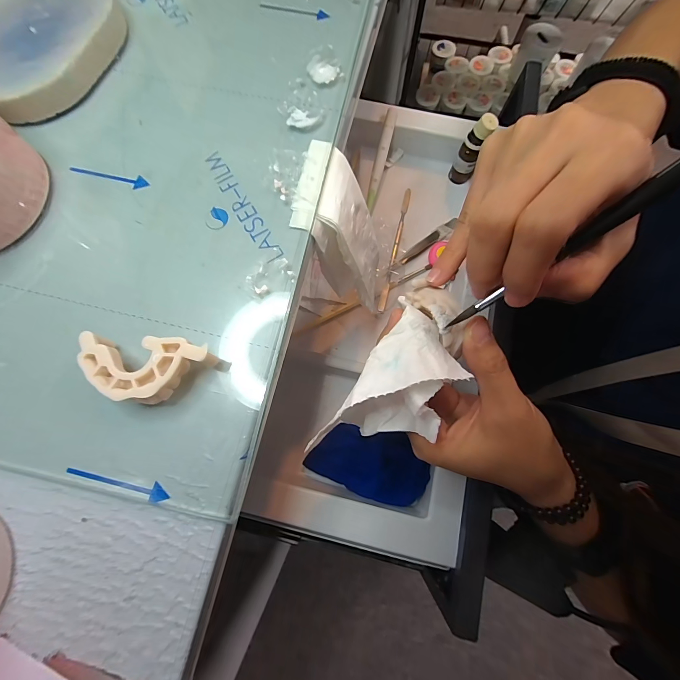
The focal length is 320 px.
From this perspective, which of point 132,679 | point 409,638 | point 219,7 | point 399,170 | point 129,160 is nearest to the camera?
point 132,679

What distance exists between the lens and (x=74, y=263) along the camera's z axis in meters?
0.171

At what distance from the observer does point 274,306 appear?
0.164m

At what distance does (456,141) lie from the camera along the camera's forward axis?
368 mm

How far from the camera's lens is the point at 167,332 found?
0.161m

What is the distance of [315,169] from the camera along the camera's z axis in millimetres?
180

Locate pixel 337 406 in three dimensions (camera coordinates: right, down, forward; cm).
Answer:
(-0.3, 6.8, 33.1)

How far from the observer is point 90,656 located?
0.133 meters

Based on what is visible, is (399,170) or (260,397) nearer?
(260,397)

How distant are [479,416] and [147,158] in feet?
0.790

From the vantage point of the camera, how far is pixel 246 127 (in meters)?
0.190

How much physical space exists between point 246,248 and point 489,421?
0.535 feet

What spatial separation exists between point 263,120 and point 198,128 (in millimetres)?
39

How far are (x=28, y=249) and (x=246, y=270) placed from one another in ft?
0.387

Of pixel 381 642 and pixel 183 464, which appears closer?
pixel 183 464

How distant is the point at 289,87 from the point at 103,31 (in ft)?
0.373

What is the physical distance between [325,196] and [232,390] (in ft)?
0.378

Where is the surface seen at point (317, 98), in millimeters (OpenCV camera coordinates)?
(-13, -145, 193)

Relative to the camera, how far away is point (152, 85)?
0.201m

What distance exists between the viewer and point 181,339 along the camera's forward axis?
14.0 cm

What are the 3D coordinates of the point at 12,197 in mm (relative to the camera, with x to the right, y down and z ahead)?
(-161, -70, 159)

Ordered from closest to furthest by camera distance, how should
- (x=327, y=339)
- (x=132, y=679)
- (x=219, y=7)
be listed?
(x=132, y=679) → (x=219, y=7) → (x=327, y=339)
